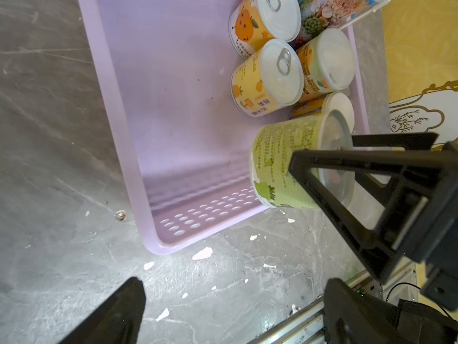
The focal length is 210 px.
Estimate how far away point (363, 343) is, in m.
0.069
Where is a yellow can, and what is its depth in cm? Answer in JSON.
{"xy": [266, 81], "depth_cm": 24.3}
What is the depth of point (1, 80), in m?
0.172
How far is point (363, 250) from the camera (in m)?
0.115
